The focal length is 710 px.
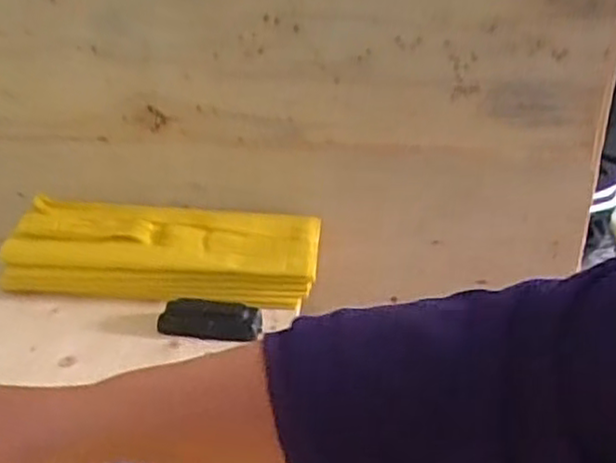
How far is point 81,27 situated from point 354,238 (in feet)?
1.481

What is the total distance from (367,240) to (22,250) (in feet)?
1.444

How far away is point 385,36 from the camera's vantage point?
92.1cm

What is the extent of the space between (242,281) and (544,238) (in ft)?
1.341

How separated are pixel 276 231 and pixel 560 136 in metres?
0.376

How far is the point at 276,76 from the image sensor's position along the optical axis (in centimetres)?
92.0

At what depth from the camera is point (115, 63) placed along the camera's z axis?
3.053 feet

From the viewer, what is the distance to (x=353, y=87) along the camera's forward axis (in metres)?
0.920

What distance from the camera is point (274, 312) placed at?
0.799 metres

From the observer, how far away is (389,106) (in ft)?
3.030

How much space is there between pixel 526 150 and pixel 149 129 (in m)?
0.489

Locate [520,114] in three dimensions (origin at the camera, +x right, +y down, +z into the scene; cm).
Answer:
(26.6, -14.7, 92.2)

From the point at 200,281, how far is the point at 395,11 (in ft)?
1.351

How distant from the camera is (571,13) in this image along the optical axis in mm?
911

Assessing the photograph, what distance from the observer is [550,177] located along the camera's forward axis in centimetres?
93.6

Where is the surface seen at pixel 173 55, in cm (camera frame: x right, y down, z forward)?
(-17.9, -23.4, 94.3)

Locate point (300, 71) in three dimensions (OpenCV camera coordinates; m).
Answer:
(-0.011, -0.203, 0.915)

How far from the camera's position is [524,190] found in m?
0.943
